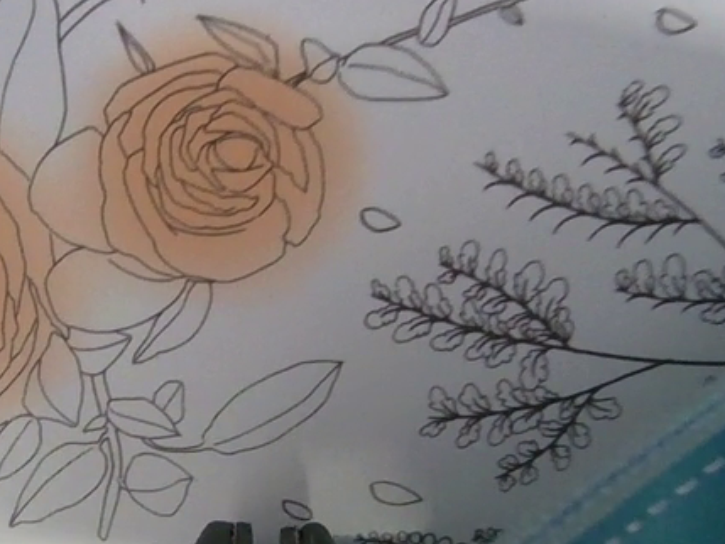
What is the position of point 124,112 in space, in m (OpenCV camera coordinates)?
(-0.027, -0.018, 0.080)

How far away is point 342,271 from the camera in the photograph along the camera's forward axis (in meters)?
0.088

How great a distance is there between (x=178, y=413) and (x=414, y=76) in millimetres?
50

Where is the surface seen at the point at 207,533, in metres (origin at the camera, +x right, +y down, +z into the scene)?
(-0.018, 0.031, 0.084)

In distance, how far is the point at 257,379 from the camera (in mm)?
91

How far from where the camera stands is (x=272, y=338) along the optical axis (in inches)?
3.53

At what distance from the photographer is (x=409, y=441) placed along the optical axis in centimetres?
9.6

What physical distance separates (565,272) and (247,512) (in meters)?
0.051

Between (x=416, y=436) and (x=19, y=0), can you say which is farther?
(x=416, y=436)

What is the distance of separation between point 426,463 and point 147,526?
38 mm

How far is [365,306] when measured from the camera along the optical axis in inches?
3.54

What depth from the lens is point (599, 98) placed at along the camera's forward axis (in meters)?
0.086

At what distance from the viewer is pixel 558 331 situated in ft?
0.307

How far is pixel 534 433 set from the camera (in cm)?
9.7

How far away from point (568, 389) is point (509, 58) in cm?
4.1

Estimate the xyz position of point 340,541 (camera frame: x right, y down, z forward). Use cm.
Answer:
(-0.3, 3.7, 9.9)

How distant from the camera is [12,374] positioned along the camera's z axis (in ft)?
0.286

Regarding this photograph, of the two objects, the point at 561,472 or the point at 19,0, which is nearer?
the point at 19,0

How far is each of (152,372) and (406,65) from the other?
0.047 m
